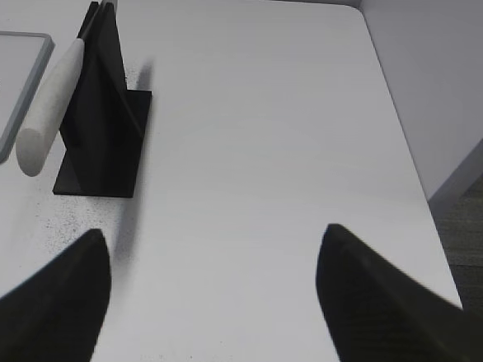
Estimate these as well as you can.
Tell me how much farther the gripper must advance to line up with the handle.
=> 158 millimetres
Would you say the handle is left or right of the gripper?
=> left
